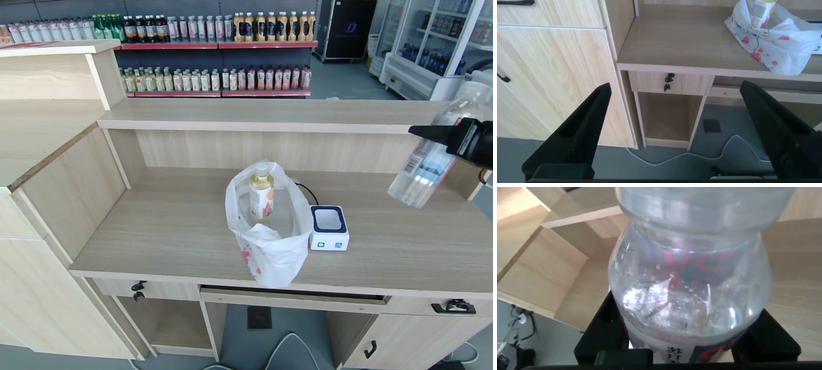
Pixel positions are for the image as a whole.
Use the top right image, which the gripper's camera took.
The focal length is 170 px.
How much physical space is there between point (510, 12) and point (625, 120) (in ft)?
1.609

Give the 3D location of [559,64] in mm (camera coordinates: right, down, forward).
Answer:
(-307, -97, 511)

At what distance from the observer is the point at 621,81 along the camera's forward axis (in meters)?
0.556

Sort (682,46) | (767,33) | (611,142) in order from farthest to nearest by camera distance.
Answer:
(611,142) > (682,46) > (767,33)

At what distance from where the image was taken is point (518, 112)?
732 millimetres

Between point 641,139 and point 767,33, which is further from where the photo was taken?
point 641,139

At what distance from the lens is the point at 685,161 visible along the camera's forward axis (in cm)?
94.6

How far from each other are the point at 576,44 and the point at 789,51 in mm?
573

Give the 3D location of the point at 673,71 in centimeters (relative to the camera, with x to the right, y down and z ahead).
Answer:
(4.3, -7.3, 49.9)

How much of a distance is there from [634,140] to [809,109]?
2.647ft

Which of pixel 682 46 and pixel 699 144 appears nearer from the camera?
pixel 682 46

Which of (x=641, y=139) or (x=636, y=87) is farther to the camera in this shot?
(x=641, y=139)

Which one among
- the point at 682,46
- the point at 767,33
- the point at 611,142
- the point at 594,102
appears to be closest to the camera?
the point at 594,102

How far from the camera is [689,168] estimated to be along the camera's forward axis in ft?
3.029

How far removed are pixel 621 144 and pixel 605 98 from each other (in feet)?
2.749

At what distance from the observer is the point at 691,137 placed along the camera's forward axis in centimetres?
85.0

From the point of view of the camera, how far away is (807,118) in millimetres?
726

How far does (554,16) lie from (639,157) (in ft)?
2.604

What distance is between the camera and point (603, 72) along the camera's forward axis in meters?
0.522

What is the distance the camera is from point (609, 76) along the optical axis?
0.533 meters

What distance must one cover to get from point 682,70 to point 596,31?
25.5 centimetres

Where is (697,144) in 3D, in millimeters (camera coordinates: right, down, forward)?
(232, 289, 1002)

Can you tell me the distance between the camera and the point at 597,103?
0.108 m
